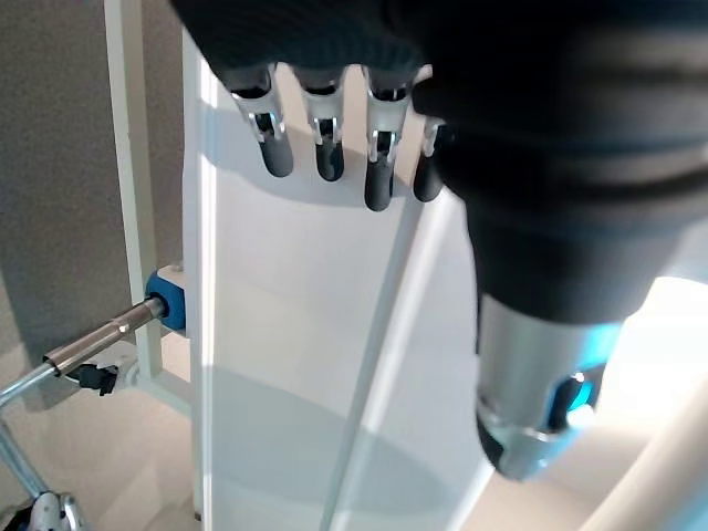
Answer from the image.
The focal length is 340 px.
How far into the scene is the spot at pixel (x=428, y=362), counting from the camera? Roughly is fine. Approx. 8 inches
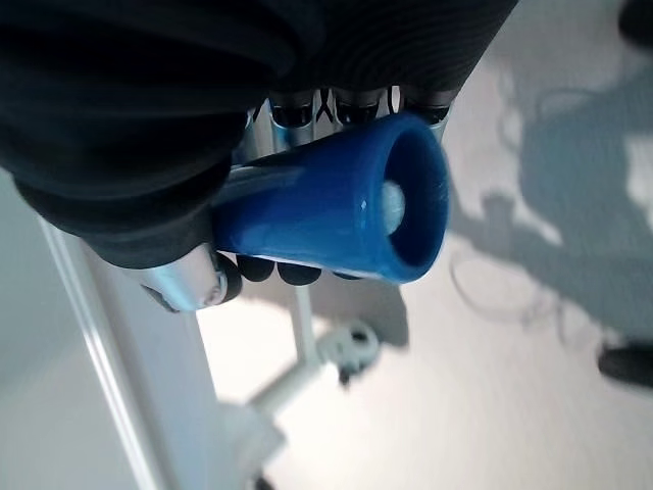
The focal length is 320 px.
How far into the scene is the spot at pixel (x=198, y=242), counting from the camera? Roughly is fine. Approx. 3 inches
